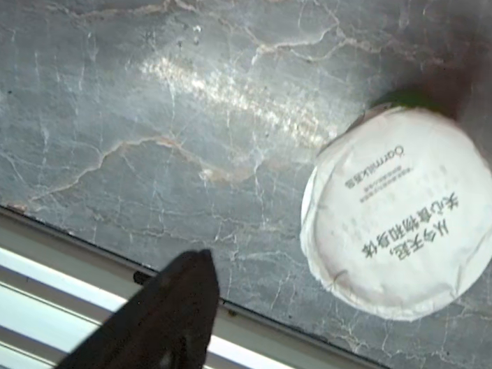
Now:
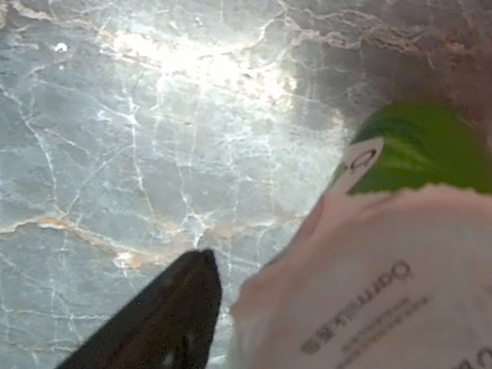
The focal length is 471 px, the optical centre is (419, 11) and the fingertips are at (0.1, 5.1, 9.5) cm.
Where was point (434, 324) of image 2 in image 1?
[412, 184]
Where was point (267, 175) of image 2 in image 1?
[309, 127]
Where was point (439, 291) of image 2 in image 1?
[416, 166]
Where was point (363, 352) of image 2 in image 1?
[374, 194]
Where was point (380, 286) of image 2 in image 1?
[388, 157]
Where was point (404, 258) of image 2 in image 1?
[401, 144]
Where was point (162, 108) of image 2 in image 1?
[252, 75]
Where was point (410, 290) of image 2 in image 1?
[402, 162]
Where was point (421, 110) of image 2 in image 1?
[413, 95]
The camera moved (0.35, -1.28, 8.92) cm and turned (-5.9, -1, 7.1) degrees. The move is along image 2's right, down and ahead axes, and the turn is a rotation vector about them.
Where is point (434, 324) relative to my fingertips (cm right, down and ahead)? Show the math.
Match in image 1: (412, 184)
Lens distortion: small
Without the rotation = (412, 184) rotated by (5.9, 1, -7.1) degrees = (438, 130)
Shift in y = 130 - 324 = -194 px
Pixels from centre = 130 - 11 = 119 px
Depth = (focal length * move down - pixels from centre * move ahead) / shift = (471 * (-1.28) - 119 * 8.92) / (-194) = (-602.88 - 1061.48) / (-194) = -1664.36 / (-194) = 8.6 cm
Right of the camera ~ 0.3 cm
Down from the camera ~ 5.3 cm
From the fingertips = (right, down, depth) - fingertips = (0.3, 5.3, 8.6) - (0.1, 5.1, 9.5) = (0.2, 0.2, -0.9) cm
Between the fingers? yes
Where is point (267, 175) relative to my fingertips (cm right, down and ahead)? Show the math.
Match in image 1: (309, 127)
Lens distortion: small
Without the rotation = (309, 127) rotated by (5.9, 1, -7.1) degrees = (332, 88)
Shift in y = 88 - 175 = -87 px
Pixels from centre = 88 - 11 = 77 px
Depth = (focal length * move down - pixels from centre * move ahead) / shift = (471 * (-1.28) - 77 * 8.92) / (-87) = (-602.88 - 686.84) / (-87) = -1289.72 / (-87) = 14.8 cm
Right of the camera ~ -4.8 cm
Down from the camera ~ 4.8 cm
From the fingertips = (right, down, depth) - fingertips = (-4.8, 4.8, 14.8) - (0.1, 5.1, 9.5) = (-4.9, -0.3, 5.3) cm
Between the fingers? no
